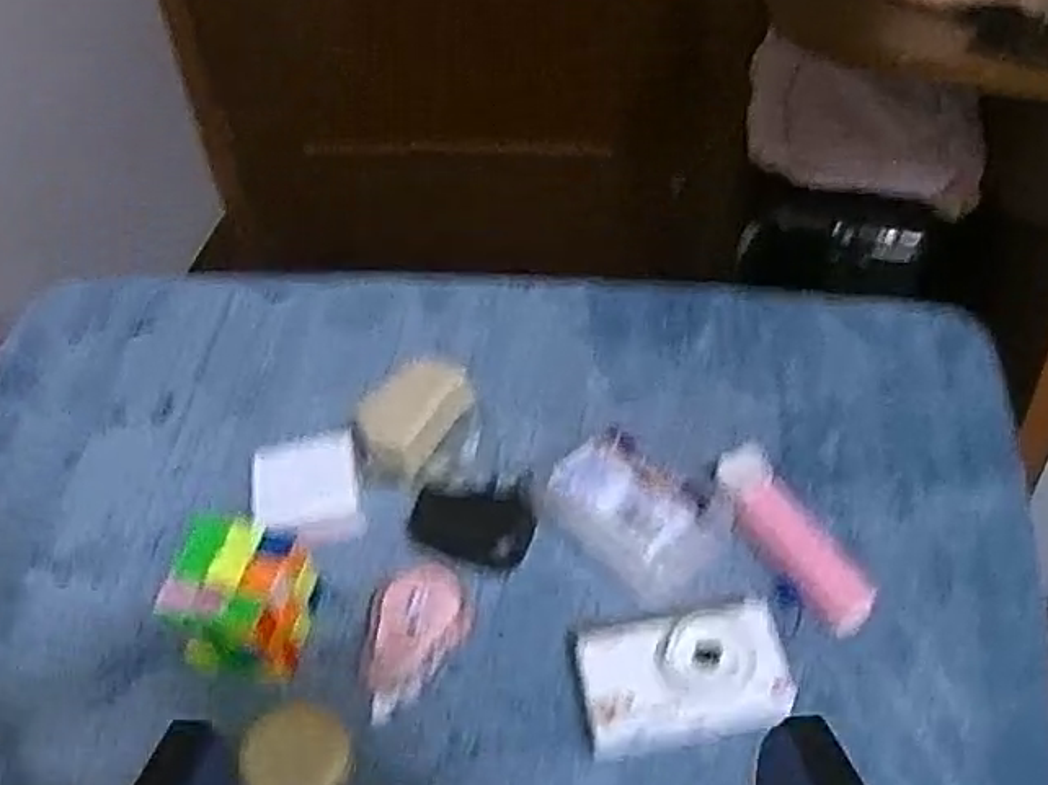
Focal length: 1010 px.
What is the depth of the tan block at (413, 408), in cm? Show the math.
True size ≈ 6.6 cm
Endpoints: (367, 460), (454, 365)
Apparent size = √((454 − 367)² + (460 − 365)²) = 129 px
Distance = focal length × true size ÷ apparent size = 1010 × 6.6 ÷ 129 = 51.7 cm
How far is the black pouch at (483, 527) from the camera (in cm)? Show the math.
True size ≈ 6.6 cm
Endpoints: (405, 531), (536, 525)
Apparent size = √((536 − 405)² + (531 − 525)²) = 131 px
Distance = focal length × true size ÷ apparent size = 1010 × 6.6 ÷ 131 = 50.9 cm
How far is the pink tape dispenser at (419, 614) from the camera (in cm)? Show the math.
True size ≈ 6.7 cm
Endpoints: (364, 685), (452, 574)
Apparent size = √((452 − 364)² + (685 − 574)²) = 142 px
Distance = focal length × true size ÷ apparent size = 1010 × 6.7 ÷ 142 = 47.7 cm
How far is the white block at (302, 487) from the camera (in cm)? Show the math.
True size ≈ 5.9 cm
Endpoints: (251, 490), (362, 485)
Apparent size = √((362 − 251)² + (490 − 485)²) = 111 px
Distance = focal length × true size ÷ apparent size = 1010 × 5.9 ÷ 111 = 53.7 cm
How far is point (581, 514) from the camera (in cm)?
48.2
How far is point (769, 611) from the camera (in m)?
0.46
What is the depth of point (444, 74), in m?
1.48
